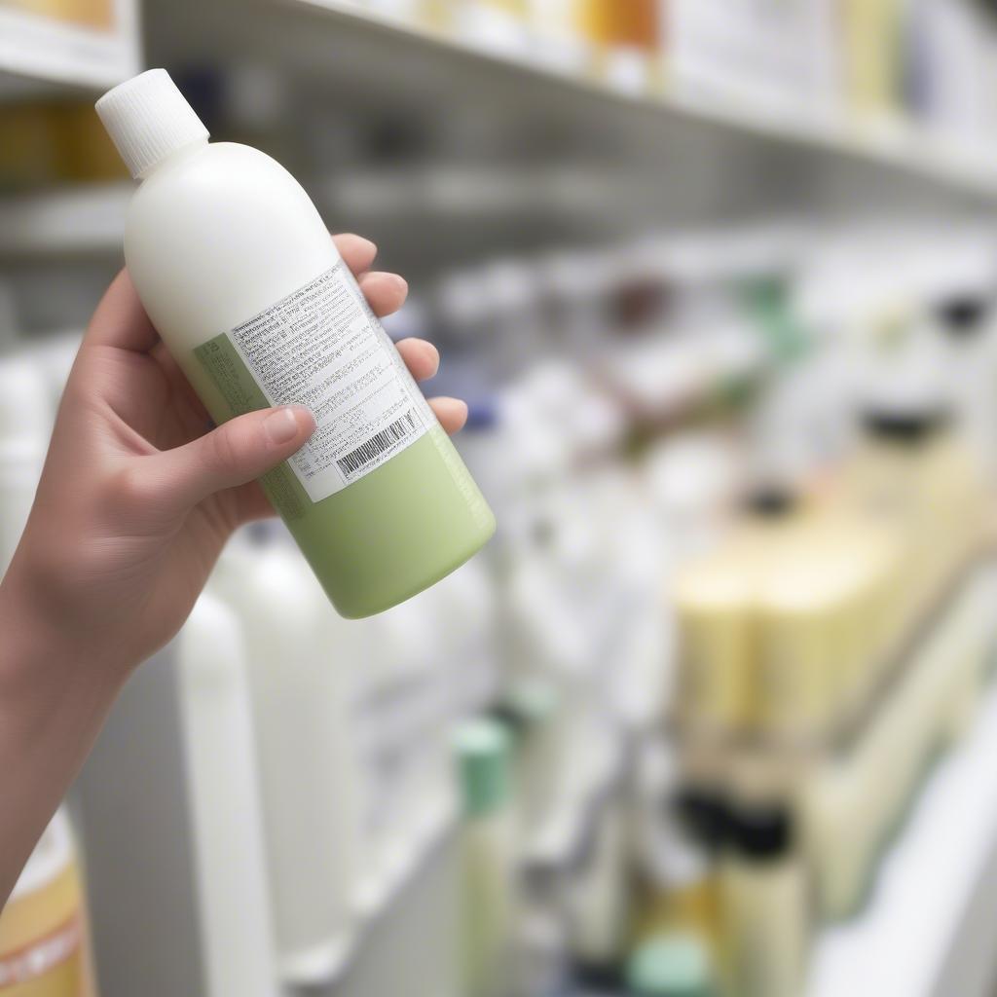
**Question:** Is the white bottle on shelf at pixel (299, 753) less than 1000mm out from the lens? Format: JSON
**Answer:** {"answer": true}

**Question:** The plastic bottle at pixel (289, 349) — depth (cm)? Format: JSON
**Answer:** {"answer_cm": 56.9}

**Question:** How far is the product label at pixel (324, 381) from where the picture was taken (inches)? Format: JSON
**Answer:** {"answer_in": 22.6}

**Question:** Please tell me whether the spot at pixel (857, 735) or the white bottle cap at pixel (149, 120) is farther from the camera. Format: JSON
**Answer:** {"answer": "spot at pixel (857, 735)"}

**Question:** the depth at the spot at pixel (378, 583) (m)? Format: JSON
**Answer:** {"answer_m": 0.596}

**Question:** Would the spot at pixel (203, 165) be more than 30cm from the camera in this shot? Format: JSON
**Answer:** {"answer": true}

